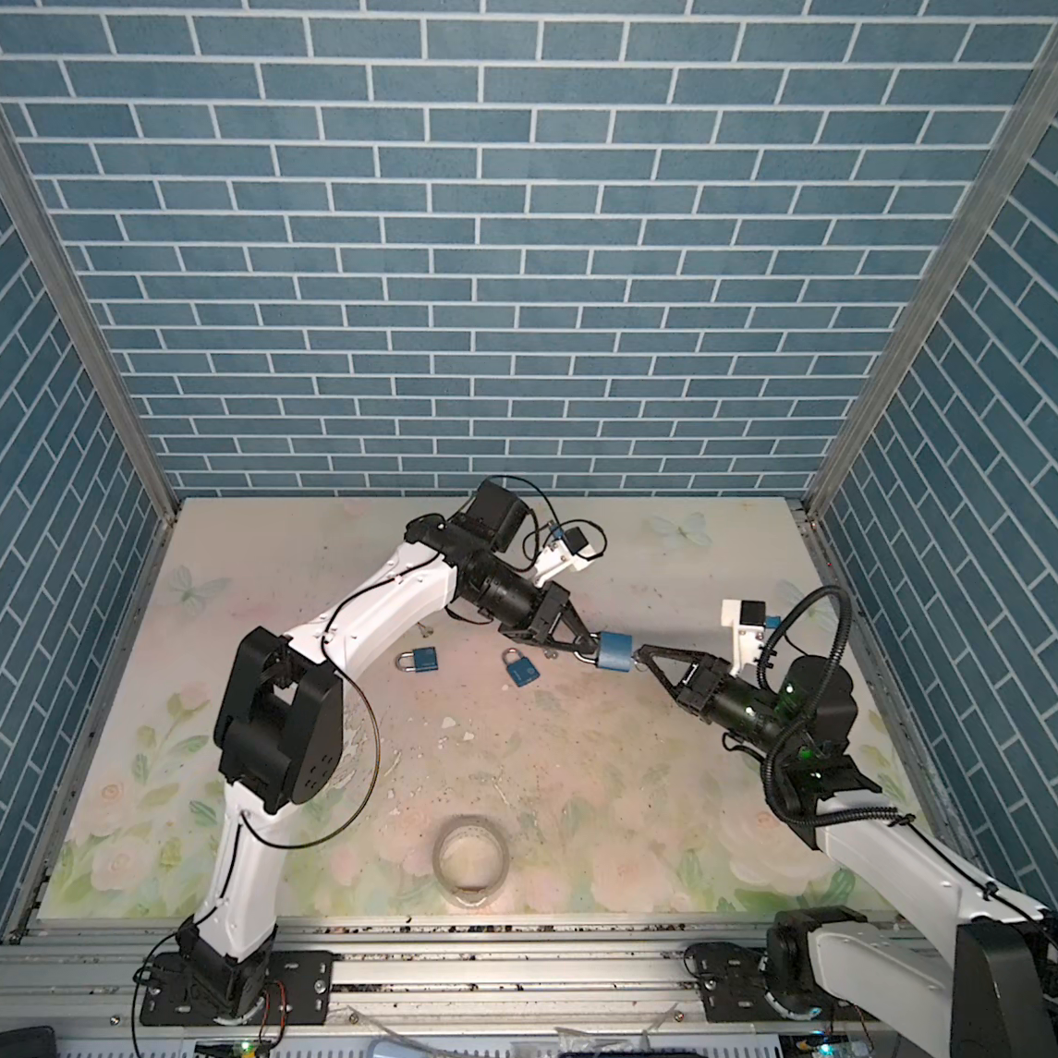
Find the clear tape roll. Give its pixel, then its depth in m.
(471, 856), 0.848 m
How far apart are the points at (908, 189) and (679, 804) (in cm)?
83.9
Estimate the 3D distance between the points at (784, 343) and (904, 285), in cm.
16.2
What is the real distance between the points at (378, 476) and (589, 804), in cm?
66.5
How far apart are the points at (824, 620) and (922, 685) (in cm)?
15.8
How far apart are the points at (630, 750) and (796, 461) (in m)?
0.63
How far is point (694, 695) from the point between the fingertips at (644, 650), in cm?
10.3
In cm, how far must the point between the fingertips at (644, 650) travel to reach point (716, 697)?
10.5
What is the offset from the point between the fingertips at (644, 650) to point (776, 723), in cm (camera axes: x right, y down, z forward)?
10.8, 6.3, -11.0
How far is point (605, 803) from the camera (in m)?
0.89
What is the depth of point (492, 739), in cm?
94.5
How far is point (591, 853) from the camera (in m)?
0.85
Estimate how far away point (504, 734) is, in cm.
95.5
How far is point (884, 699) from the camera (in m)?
1.03
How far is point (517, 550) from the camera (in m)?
0.80
